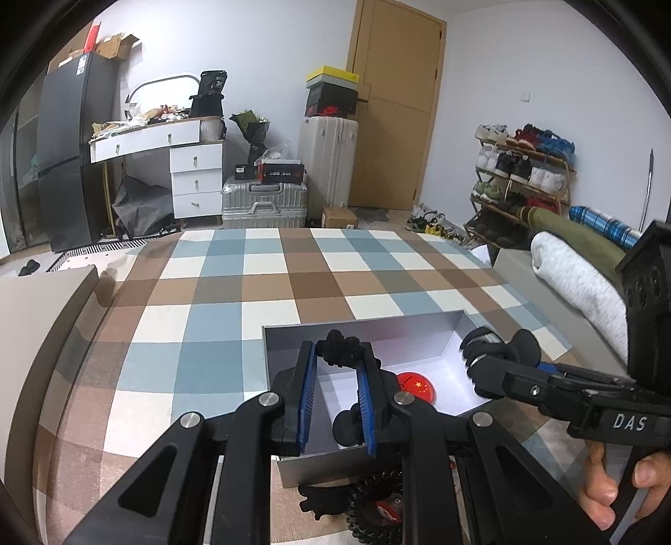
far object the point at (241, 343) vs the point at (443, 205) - the point at (443, 205)
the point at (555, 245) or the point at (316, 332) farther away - the point at (555, 245)
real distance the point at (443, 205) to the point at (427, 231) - 0.582 meters
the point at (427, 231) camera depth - 1.627 meters
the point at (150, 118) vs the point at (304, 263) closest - the point at (304, 263)
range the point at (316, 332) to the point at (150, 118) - 1.718 meters
